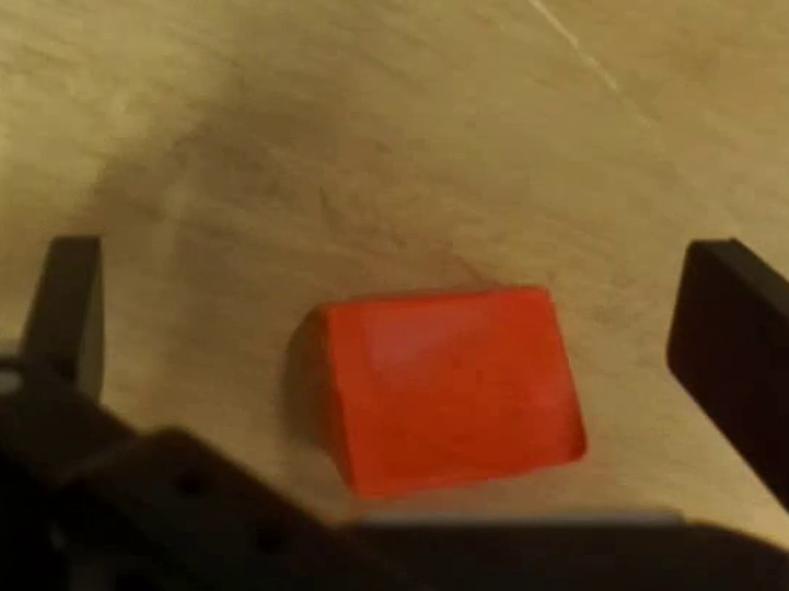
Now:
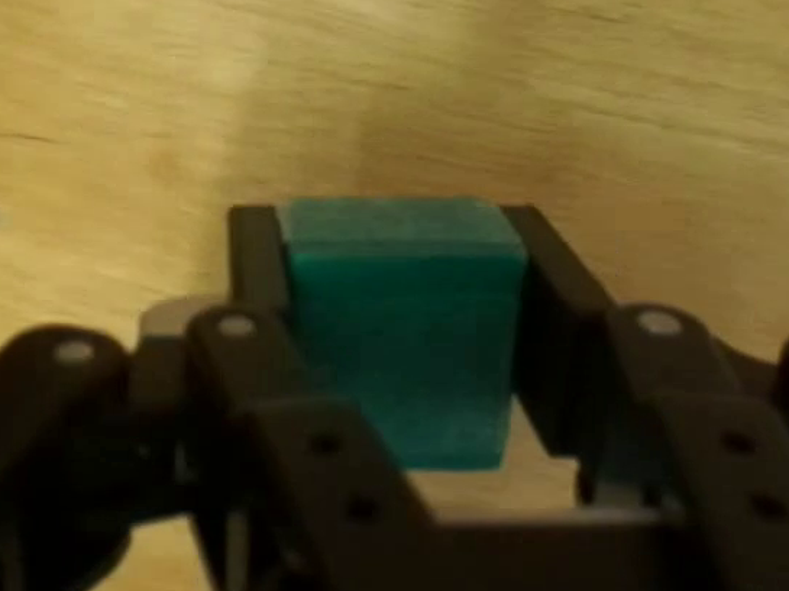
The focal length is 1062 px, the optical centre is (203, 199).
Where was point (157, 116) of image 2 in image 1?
out of view
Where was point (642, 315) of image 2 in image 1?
on the gripper
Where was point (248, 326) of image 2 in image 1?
on the gripper
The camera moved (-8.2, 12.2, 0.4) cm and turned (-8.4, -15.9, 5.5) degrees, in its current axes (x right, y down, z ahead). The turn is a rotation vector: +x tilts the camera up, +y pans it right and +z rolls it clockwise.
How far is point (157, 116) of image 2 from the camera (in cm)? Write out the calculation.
Same point in image 1: out of view, so can't triangulate
Depth ≈ 27.4 cm
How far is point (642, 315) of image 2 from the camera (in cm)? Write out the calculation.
Same point in image 1: it moves with the camera, so can't triangulate
Depth ≈ 12.9 cm
